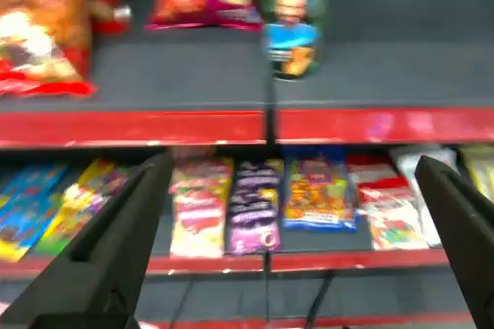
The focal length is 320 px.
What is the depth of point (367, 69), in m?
0.409
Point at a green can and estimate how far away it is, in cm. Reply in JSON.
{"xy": [293, 15], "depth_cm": 32.9}
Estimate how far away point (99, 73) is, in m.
0.393
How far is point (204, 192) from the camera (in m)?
0.723
